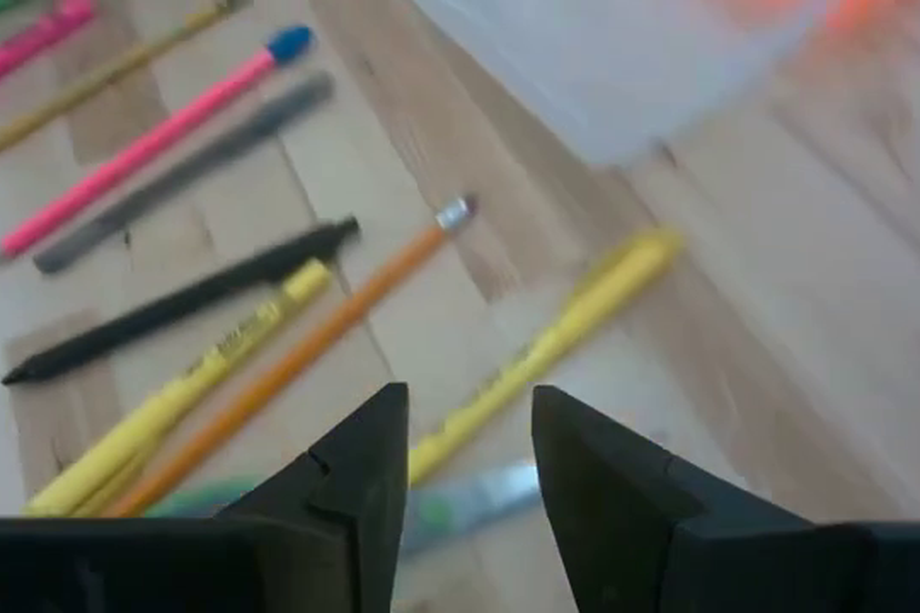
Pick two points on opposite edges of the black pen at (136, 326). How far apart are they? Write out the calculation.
Physical size ≈ 14.9 cm
Edge pixels: (7, 384), (359, 228)
Size in the image = √((359 - 7)² + (384 - 228)²) = 385 px
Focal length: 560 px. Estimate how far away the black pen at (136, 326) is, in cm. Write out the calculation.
Distance from the camera = focal length · physical size / size in the image = 560 · 14.9 / 385 = 21.7 cm
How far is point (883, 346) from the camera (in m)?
0.195
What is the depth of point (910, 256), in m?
0.209
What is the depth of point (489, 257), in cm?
22.1
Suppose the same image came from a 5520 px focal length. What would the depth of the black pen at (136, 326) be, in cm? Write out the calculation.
Distance from the camera = focal length · physical size / size in the image = 5520 · 14.9 / 385 = 213.6 cm
